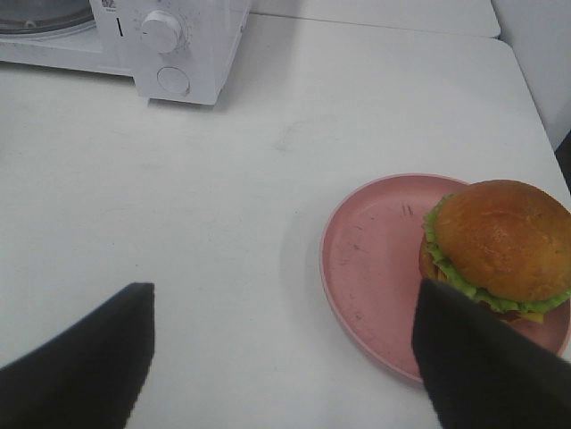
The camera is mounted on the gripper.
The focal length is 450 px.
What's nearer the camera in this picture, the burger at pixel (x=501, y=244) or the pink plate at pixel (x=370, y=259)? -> burger
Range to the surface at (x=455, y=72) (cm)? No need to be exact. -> 61
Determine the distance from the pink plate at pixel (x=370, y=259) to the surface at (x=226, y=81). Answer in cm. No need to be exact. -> 31
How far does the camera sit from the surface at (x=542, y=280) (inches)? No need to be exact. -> 12
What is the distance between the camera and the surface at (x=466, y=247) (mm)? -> 331
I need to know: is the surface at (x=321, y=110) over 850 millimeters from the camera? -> no
